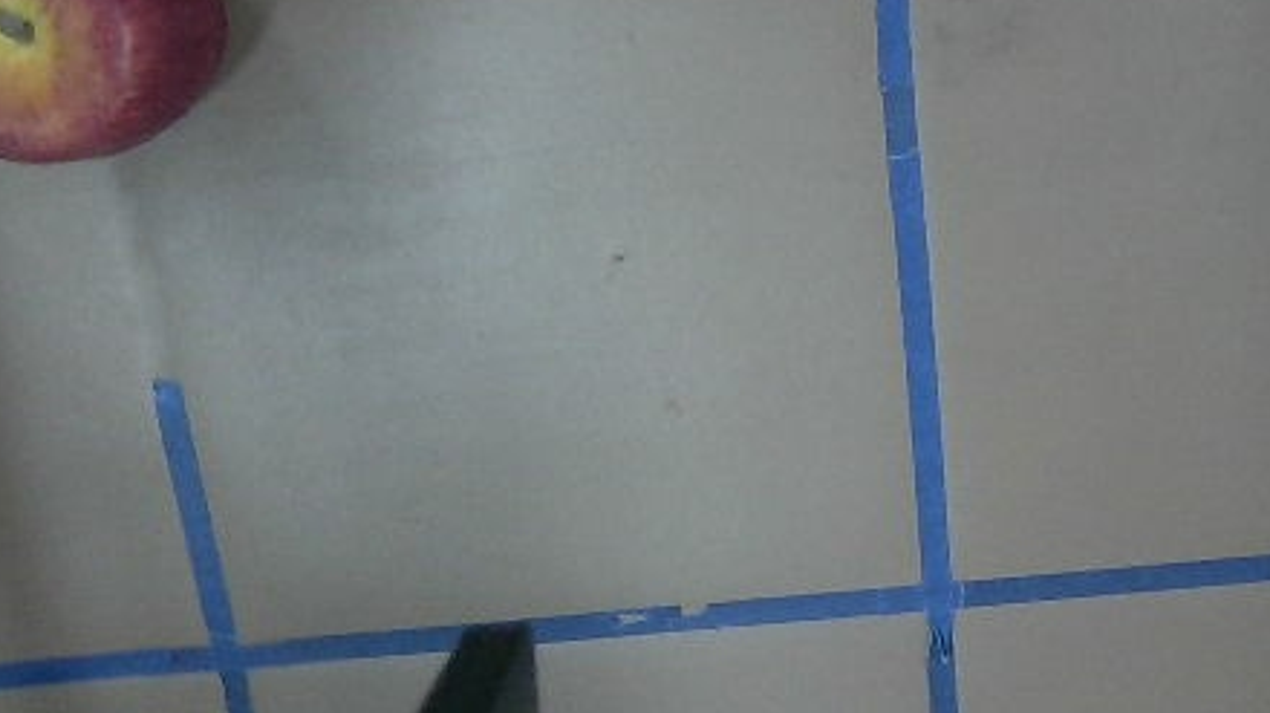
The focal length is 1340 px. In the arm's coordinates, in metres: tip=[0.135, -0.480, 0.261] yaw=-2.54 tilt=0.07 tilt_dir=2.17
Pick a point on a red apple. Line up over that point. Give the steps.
Red apple: pixel (64, 18)
Where the gripper would land: (876, 201)
Error right in the picture ≈ -0.209 m
Error up in the picture ≈ 0.066 m
Picture right, in the arm's axes = (cos(yaw), sin(yaw)) = (cos(-2.54), sin(-2.54)) = (-0.824, -0.566)
Picture up, in the arm's axes = (-sin(yaw), cos(yaw)) = (0.566, -0.824)
Move = error right × picture right + error up × picture up = -0.209 × (-0.824, -0.566) + 0.066 × (0.566, -0.824) = (0.210, 0.064) m
Goal = tip + move = (0.135, -0.480) + (0.210, 0.064) = (0.345, -0.416) m
Length of the move = √(0.210² + 0.064²) = 0.220 m
Lined up to begin with (within 0.02 m)? 0.220 ≥ 0.02, so no
